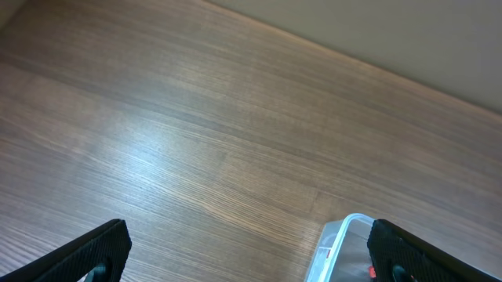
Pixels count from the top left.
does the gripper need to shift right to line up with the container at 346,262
yes

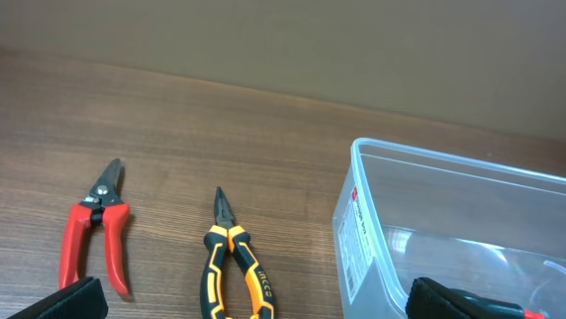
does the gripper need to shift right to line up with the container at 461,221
yes

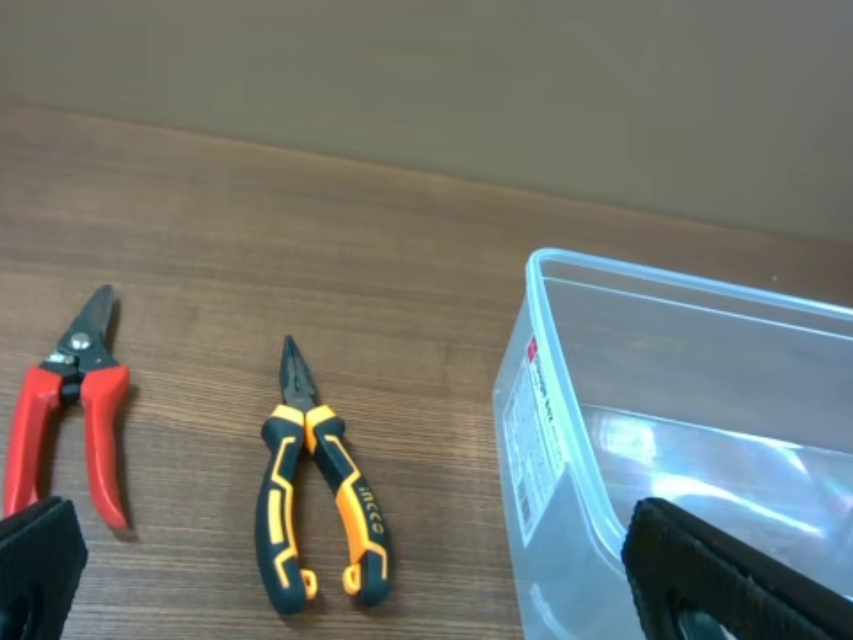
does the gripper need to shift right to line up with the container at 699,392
yes

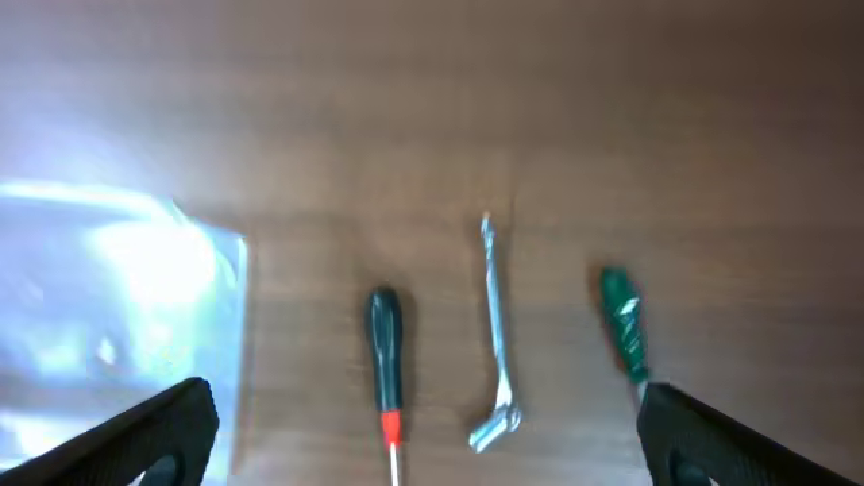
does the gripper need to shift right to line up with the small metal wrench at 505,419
yes

